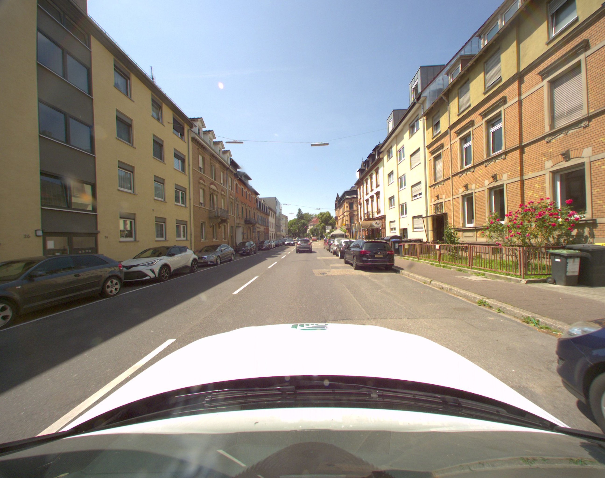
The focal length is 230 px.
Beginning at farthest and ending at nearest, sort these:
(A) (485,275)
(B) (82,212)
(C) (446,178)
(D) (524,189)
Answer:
(C) (446,178)
(B) (82,212)
(D) (524,189)
(A) (485,275)

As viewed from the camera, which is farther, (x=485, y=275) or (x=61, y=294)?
(x=485, y=275)

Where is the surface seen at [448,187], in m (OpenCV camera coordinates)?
(9.26, -3.25, 14.77)

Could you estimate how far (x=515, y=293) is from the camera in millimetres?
5445

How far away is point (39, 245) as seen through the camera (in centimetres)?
855

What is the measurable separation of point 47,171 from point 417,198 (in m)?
22.2

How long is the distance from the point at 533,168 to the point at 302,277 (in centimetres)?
1028

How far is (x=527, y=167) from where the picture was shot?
9420 mm

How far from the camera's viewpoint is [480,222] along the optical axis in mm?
11934

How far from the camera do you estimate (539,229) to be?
7594 mm

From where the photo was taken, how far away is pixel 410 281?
26.0 ft

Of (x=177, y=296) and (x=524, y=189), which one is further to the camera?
(x=524, y=189)

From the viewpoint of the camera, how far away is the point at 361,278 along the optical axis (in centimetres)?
858

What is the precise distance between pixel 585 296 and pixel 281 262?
12555mm

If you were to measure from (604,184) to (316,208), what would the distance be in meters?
42.0

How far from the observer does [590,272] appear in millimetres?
5807

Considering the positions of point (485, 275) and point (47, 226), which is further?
point (47, 226)

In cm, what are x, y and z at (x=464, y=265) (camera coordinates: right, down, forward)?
(653, 116, 939)

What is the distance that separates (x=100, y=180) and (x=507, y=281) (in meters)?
17.2

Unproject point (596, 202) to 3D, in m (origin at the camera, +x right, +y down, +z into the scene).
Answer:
(9.14, -1.10, 7.14)

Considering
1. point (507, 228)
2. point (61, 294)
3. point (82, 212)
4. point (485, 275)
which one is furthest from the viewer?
point (82, 212)

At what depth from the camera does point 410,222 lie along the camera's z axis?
20.8 meters

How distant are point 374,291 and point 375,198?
1064 inches
